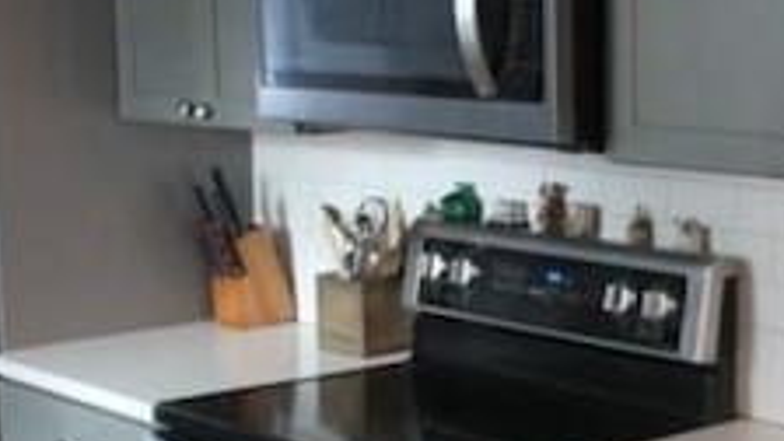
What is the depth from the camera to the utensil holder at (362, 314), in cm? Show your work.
Edge pixels: (315, 314), (411, 314)
Actual size parallel to the image plane: about 18.1 cm
Apparent size = 411 - 315 = 96 px
Focal length: about 1870 px
Distance from the camera = focal length * actual size / apparent size = 1870 * 18.1 / 96 = 352.6 cm
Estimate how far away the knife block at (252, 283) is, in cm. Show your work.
Edge pixels: (252, 226), (252, 328)
Actual size parallel to the image plane: about 21.1 cm
Apparent size = 328 - 226 = 102 px
Distance from the camera = focal length * actual size / apparent size = 1870 * 21.1 / 102 = 386.8 cm
